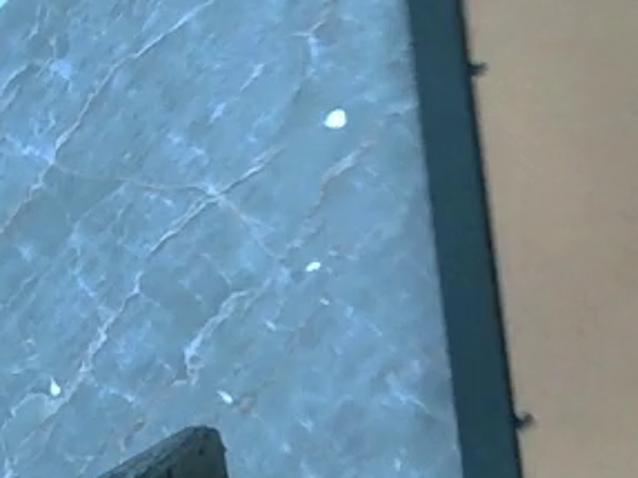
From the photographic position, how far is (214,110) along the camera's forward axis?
1.287 feet

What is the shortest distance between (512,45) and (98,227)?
0.185 metres

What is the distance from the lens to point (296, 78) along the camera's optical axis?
0.377m

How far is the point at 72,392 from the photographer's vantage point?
403mm

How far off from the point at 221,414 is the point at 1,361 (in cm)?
10.7

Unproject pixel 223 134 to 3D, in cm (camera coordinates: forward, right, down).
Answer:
(38.9, -3.4, -3.9)

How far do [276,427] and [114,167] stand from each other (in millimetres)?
127

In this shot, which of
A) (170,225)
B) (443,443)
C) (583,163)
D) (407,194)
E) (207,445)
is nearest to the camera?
(207,445)

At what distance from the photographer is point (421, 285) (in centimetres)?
34.0

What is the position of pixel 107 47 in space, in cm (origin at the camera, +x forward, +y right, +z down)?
(42.2, -8.2, -7.6)

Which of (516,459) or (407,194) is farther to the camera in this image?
(407,194)

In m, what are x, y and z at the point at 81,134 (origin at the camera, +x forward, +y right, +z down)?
(0.420, -0.093, -0.041)

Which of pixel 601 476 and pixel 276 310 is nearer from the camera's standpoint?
pixel 601 476

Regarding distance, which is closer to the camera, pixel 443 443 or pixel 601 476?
pixel 601 476

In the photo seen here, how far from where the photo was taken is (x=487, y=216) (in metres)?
0.314

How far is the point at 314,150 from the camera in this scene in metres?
0.369

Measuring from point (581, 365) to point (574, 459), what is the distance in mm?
29

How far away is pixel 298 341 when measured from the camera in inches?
14.12

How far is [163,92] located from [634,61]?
0.191 m

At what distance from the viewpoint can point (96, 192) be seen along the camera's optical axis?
41.3cm

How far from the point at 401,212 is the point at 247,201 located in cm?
6.3

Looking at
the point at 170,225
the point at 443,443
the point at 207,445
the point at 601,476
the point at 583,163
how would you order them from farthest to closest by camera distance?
the point at 170,225 → the point at 443,443 → the point at 583,163 → the point at 601,476 → the point at 207,445

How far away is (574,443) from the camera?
28.6cm
